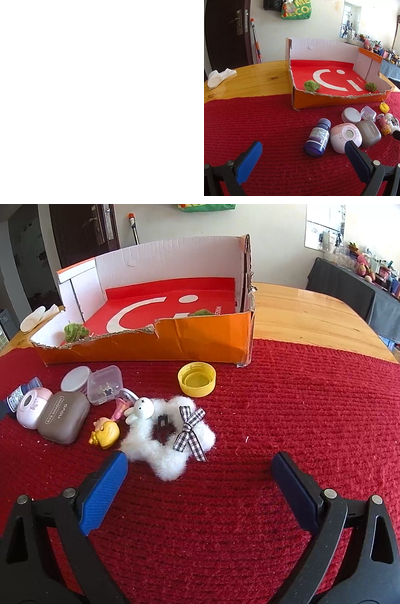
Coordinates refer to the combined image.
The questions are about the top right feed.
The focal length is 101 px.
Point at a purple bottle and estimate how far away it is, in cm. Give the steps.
Location: (318, 138)
Edge pixels: (310, 133), (328, 142)
Size in the image = sqrt((328 - 310)^2 + (142 - 133)^2) = 20 px
Physical size: about 2.6 cm
Distance = focal length * physical size / size in the image = 101 * 2.6 / 20 = 13.1 cm
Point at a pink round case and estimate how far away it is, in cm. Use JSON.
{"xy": [345, 136], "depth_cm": 12.4}
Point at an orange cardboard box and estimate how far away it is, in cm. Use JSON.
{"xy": [336, 100], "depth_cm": 17.2}
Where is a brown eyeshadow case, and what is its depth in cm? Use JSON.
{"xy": [368, 132], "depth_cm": 13.3}
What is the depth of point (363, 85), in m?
0.261
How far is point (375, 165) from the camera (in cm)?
5.6
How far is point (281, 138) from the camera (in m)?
0.141
